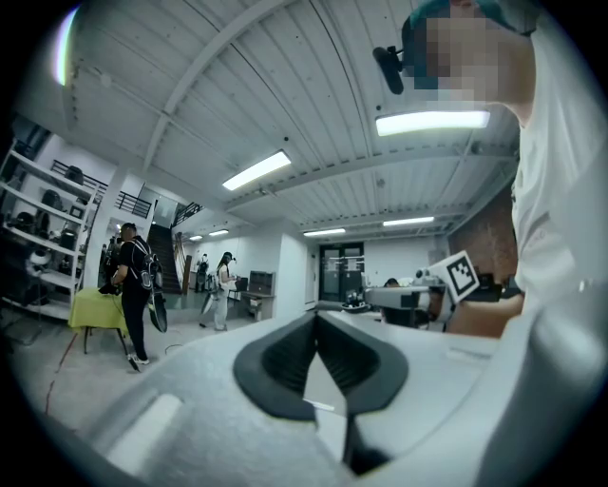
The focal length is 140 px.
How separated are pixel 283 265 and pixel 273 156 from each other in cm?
290.7

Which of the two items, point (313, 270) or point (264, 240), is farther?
point (313, 270)

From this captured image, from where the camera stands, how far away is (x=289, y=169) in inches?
90.13

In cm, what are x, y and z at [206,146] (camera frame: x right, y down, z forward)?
(-144.6, -136.7, 155.2)

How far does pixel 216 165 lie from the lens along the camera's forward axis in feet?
6.919

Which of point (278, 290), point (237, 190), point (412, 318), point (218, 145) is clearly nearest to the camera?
point (412, 318)

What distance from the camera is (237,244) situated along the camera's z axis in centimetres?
463.0

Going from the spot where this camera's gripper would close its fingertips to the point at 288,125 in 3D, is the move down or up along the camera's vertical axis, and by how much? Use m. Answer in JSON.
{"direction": "up", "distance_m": 1.511}

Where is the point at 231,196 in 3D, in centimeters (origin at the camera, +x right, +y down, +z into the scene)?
(-183.7, -109.1, 308.5)

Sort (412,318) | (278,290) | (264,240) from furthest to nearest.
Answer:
(264,240) → (278,290) → (412,318)

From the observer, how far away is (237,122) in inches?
54.37

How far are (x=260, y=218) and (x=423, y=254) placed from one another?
5644 millimetres

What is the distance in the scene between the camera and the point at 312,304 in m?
4.900

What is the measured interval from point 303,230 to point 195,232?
14.184ft

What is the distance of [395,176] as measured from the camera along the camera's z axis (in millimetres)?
2241

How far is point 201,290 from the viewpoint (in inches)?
175.40

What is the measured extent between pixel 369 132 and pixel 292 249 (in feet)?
11.327

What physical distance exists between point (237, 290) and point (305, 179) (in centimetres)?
328.6

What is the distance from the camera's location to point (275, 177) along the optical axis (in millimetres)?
2486

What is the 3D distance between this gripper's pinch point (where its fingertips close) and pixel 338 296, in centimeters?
535.8

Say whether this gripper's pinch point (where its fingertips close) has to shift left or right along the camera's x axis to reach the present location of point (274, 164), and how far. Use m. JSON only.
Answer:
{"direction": "left", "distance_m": 0.434}

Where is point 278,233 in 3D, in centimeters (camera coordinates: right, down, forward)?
(-84.6, -24.8, 402.2)

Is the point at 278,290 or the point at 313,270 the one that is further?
the point at 313,270

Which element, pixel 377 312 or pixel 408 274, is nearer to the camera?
pixel 377 312

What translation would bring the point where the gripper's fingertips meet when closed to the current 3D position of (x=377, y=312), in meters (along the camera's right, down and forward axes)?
(0.919, 0.892, 1.594)

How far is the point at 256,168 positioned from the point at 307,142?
0.787 m

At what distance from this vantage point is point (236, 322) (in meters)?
2.898
